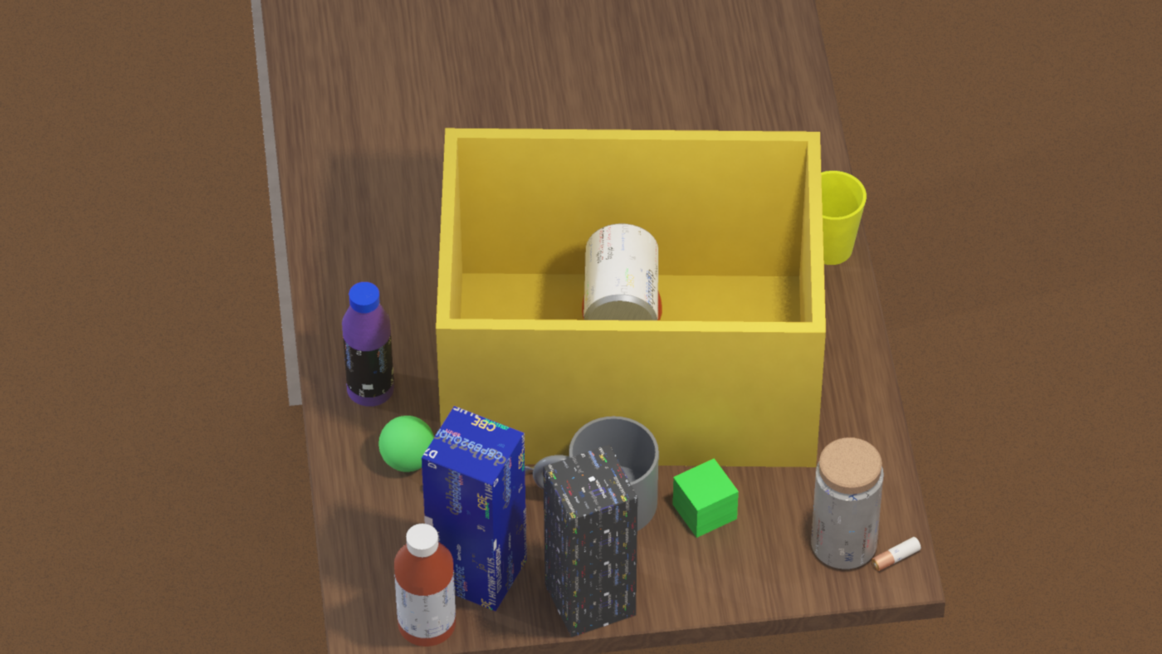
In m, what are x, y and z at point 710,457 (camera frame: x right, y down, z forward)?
(0.132, 0.133, 4.184)

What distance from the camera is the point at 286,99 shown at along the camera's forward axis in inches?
177.47

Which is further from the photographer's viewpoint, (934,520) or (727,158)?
(934,520)

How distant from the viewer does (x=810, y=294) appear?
4082 mm

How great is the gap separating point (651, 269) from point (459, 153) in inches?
9.08

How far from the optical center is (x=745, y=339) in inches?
158.74

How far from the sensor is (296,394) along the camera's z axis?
5.375 meters

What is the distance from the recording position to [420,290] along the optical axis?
4.340m

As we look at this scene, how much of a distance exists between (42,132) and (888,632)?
1403mm

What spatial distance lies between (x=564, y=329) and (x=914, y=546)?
0.420 metres

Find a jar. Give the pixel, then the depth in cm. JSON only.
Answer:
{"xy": [847, 503], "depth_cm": 402.2}

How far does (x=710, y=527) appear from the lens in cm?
413.8

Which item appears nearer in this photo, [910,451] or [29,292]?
[910,451]

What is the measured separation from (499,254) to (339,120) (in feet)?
0.927

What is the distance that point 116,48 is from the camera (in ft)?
18.980

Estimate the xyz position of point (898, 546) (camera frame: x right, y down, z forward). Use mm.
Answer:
(317, 219, 4116)

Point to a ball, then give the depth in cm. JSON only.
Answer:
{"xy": [405, 442], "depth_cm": 415.0}

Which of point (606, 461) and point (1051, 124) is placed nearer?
point (606, 461)

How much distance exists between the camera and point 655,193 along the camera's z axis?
424.5 centimetres
